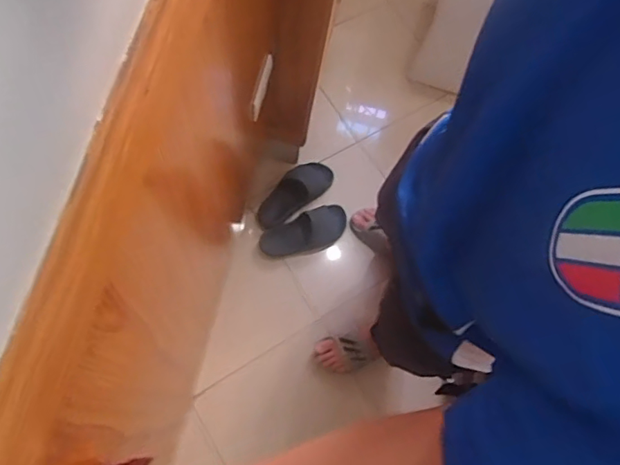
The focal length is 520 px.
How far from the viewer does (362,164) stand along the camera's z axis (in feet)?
4.89

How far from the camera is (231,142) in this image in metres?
1.47

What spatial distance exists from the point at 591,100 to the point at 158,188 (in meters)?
1.25

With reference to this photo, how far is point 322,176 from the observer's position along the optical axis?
4.810 feet

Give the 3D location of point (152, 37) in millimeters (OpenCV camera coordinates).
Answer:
(-123, -152, 403)

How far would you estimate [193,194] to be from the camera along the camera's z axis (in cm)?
141.9

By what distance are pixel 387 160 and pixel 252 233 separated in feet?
1.44

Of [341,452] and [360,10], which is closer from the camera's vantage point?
[341,452]

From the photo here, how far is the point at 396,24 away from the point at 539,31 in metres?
1.64

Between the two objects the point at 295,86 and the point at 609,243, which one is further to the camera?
the point at 295,86

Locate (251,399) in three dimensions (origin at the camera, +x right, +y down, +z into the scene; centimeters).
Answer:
(-15.2, 43.2, 134.0)

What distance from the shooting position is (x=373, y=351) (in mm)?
1337

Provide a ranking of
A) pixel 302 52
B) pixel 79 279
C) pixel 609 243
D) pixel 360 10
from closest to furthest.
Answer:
pixel 609 243 → pixel 79 279 → pixel 302 52 → pixel 360 10

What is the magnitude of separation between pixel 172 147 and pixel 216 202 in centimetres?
18.9

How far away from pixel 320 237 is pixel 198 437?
605 millimetres

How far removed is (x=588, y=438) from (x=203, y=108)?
4.301 ft

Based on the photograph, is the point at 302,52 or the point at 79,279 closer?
the point at 79,279

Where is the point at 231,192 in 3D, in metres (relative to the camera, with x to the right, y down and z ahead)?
(-0.223, -0.113, 1.465)

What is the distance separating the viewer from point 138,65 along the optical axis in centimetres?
39.2

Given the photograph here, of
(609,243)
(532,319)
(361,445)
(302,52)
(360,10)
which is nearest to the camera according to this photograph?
(609,243)

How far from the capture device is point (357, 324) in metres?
1.41

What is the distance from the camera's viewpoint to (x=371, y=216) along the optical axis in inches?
58.19

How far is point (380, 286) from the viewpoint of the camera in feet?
4.76
